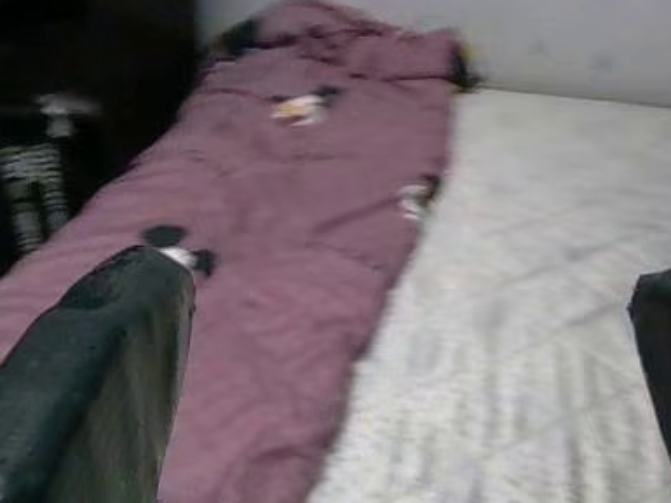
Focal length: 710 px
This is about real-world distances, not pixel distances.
The segment joining the point at x=380, y=101 and the point at x=244, y=275 has a length of 514 mm.
For the point at x=525, y=472 versus the point at x=427, y=253, closer to the camera is the point at x=525, y=472.
In this image, the depth of the point at x=244, y=275 is roughly 755 mm.
The estimated distance from the point at x=372, y=80 to the point at x=530, y=409 is 754 mm.
Comparing how far the point at x=548, y=187 and the point at x=380, y=101 are from the camera, the farther is the point at x=380, y=101.
The z-distance from the camera to the point at x=372, y=80 is 1232 mm.
